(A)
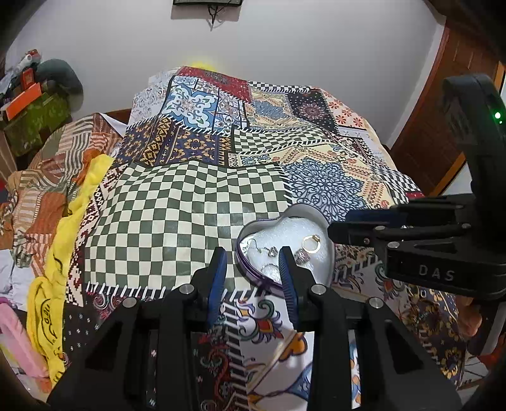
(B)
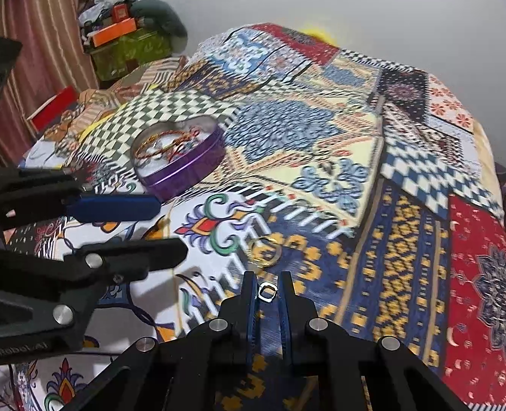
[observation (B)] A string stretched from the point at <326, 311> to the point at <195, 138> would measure 19.9 centimeters.
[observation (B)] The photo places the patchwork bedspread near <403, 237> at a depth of 15.6 centimeters.
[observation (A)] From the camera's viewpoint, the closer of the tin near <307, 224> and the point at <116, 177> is the tin near <307, 224>.
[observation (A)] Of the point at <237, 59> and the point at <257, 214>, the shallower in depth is the point at <257, 214>.
